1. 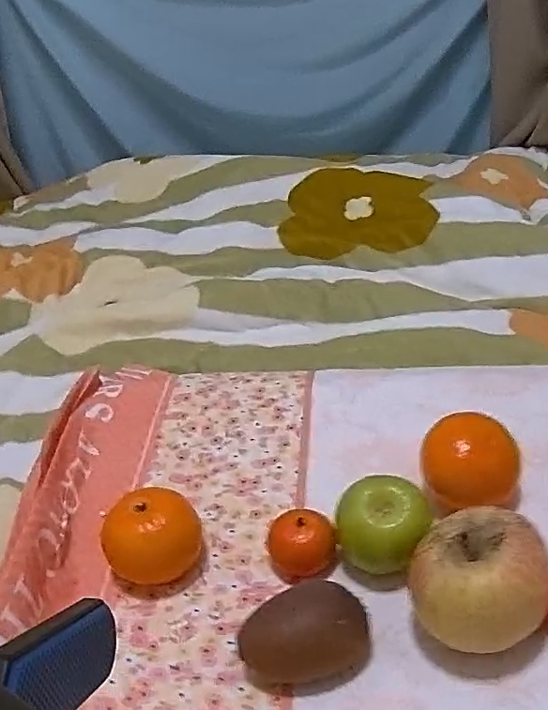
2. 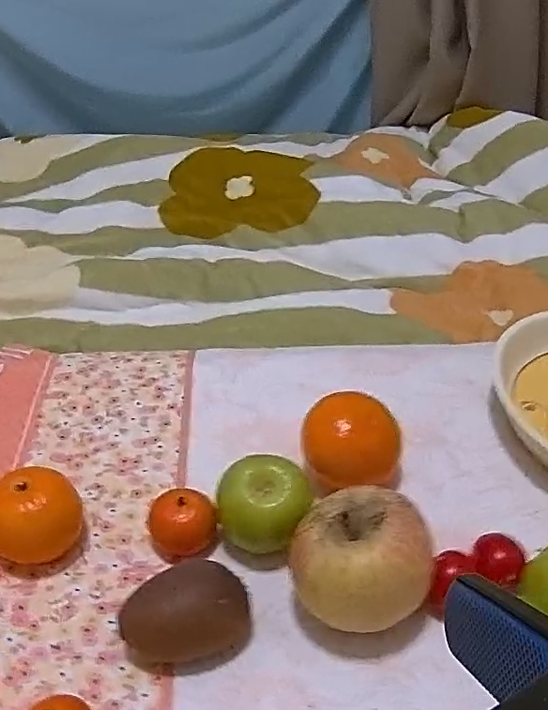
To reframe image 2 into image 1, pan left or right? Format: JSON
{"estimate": "left"}
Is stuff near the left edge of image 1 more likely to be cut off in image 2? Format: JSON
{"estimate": "yes"}
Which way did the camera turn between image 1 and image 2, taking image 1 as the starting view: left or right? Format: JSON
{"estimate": "right"}
